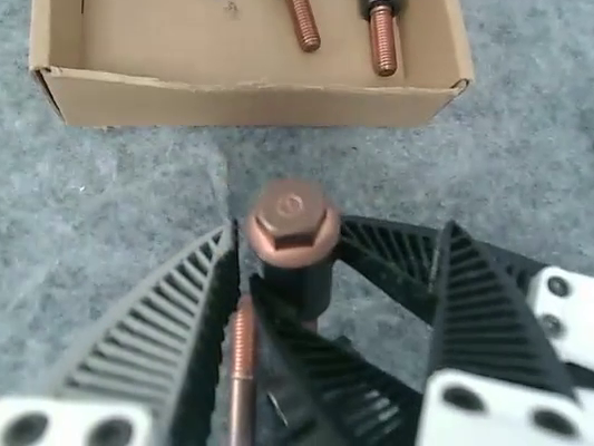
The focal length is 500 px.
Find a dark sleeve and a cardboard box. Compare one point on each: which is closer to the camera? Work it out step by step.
Dark sleeve: at (300, 284), depth ≈ 10.8 cm
Cardboard box: at (61, 95), depth ≈ 17.2 cm
Depths: 10.8 < 17.2
Answer: dark sleeve
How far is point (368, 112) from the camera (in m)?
0.199
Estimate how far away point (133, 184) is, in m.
0.196
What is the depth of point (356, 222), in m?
0.139
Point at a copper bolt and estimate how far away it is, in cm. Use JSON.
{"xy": [292, 226], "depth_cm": 10.3}
